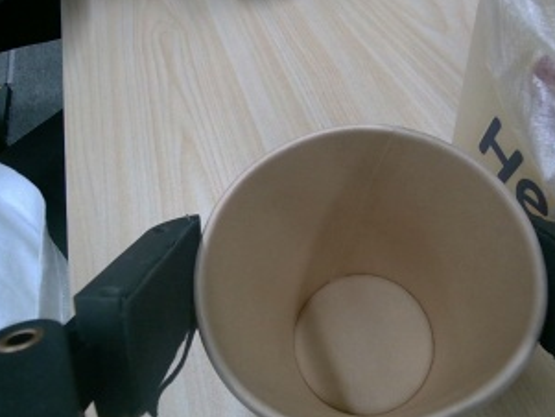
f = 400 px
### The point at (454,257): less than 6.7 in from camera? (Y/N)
Y

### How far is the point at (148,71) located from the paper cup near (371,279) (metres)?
approx. 0.200 m

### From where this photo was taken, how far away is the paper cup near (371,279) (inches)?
approx. 6.4 in

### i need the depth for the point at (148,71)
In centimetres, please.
approx. 26.9 cm

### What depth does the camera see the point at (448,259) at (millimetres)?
approx. 113 mm

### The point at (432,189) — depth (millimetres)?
approx. 101 mm

